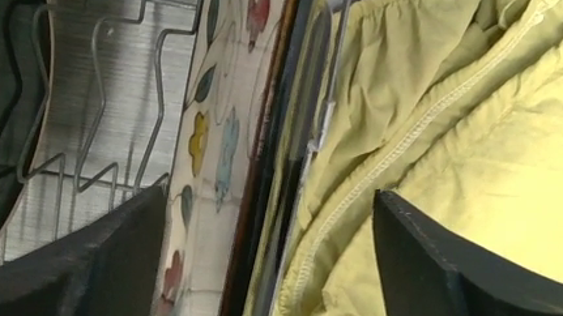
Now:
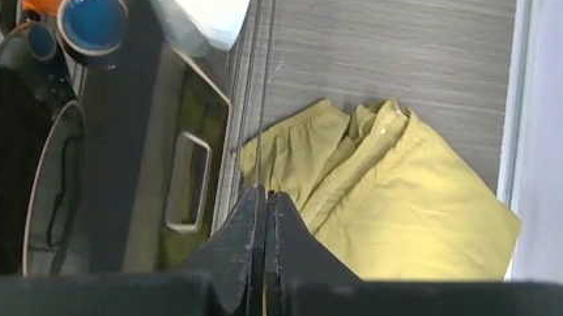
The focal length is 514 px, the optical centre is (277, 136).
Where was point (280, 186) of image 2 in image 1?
[365, 99]
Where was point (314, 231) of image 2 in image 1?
[407, 171]
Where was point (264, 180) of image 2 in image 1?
[340, 88]
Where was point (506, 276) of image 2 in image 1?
out of view
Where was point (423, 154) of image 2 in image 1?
out of view
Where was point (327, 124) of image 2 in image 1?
[447, 3]
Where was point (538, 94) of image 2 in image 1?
out of view
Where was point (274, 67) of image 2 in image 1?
out of view
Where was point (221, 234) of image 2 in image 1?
on the gripper
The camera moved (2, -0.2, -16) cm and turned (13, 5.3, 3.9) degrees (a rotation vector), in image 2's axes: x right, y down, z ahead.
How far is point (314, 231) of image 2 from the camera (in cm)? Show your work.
Same point in image 1: (407, 171)
Lens distortion: small
With the camera's turn undone = (407, 171) rotated by (-13, -5.3, -3.9) degrees = (368, 283)
Disparity in x = 368 - 314 = 54 px
Pixels from centre = 368 - 277 = 91 px
Depth = (focal length * move right - pixels from centre * move ahead) / disparity = (514 * 2 - 91 * (-16)) / 54 = (1028 - (-1456)) / 54 = 2484 / 54 = 46.0 cm
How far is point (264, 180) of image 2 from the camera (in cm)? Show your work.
Same point in image 1: (340, 88)
Lens distortion: small
With the camera's turn undone = (340, 88) rotated by (-13, -5.3, -3.9) degrees = (293, 203)
Disparity in x = 293 - 264 = 29 px
Pixels from centre = 293 - 277 = 16 px
Depth = (focal length * move right - pixels from centre * move ahead) / disparity = (514 * 2 - 16 * (-16)) / 29 = (1028 - (-256)) / 29 = 1284 / 29 = 44.3 cm
